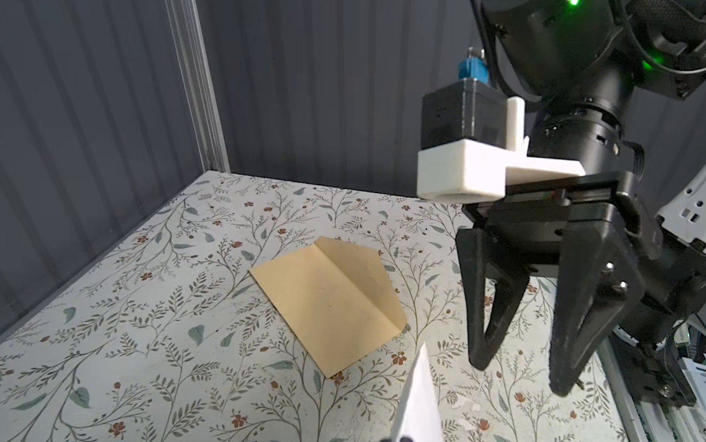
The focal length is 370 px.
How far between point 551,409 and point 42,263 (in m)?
0.666

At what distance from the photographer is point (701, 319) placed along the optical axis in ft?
1.539

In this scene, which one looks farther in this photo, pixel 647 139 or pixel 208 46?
pixel 208 46

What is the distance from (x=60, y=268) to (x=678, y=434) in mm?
801

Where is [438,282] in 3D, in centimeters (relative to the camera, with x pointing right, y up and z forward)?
(13.0, -8.6, 54.4)

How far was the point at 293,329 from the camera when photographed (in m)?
0.473

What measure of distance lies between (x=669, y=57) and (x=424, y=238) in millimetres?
448

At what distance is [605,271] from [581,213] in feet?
0.114

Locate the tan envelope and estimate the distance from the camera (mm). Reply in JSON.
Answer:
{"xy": [328, 305], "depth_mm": 506}

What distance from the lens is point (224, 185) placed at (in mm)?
774

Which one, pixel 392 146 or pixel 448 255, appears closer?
pixel 448 255

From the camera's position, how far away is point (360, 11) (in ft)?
2.122

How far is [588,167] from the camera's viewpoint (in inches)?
7.96

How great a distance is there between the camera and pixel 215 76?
779 millimetres

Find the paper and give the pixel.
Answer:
(428, 433)

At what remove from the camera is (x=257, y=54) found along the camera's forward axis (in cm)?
73.4

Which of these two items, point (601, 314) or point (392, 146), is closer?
point (601, 314)

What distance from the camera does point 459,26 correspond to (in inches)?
24.18

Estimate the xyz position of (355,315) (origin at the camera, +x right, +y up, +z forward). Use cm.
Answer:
(0.5, -11.8, 49.0)
